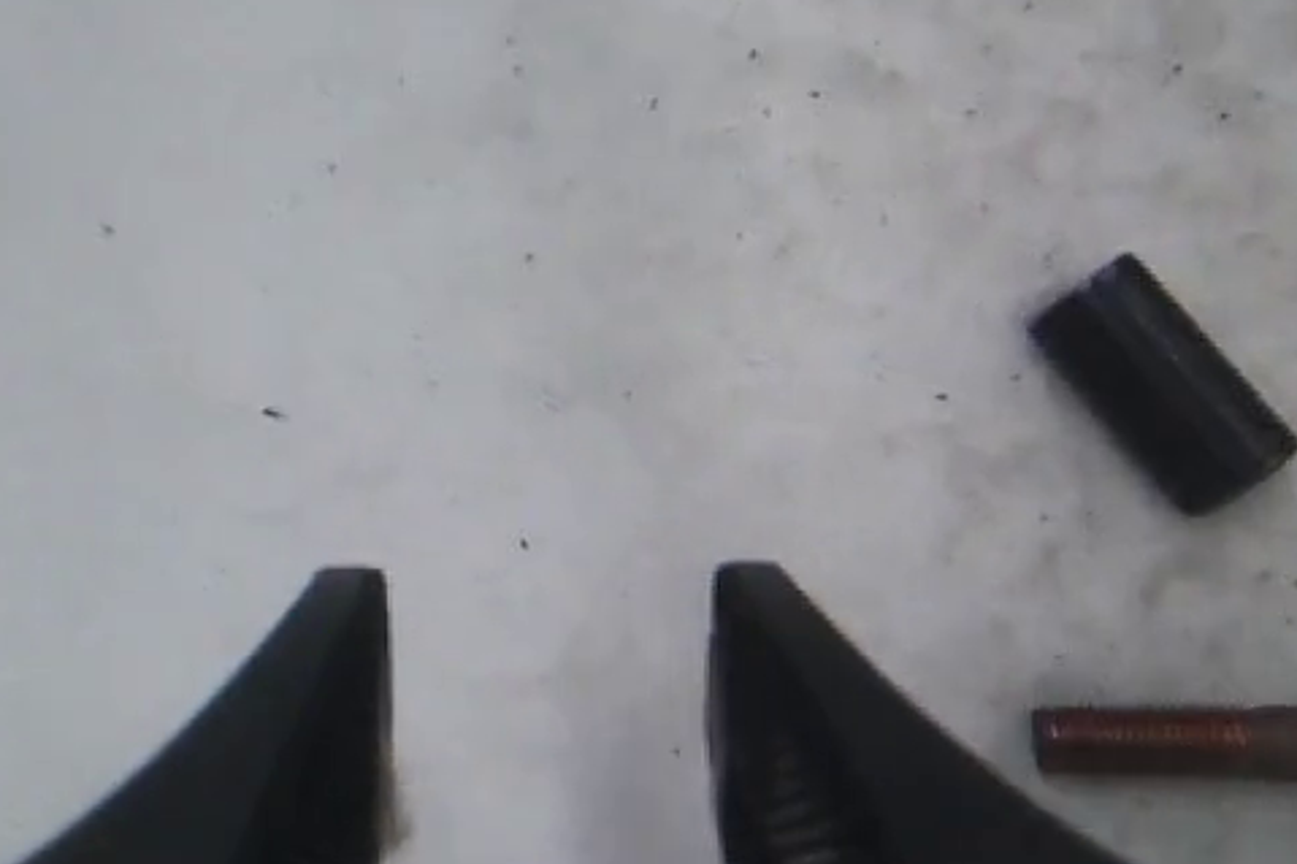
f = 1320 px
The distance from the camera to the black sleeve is 17.6 centimetres.
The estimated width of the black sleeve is 1.8 centimetres.
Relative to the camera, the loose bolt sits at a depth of 17.7 centimetres.
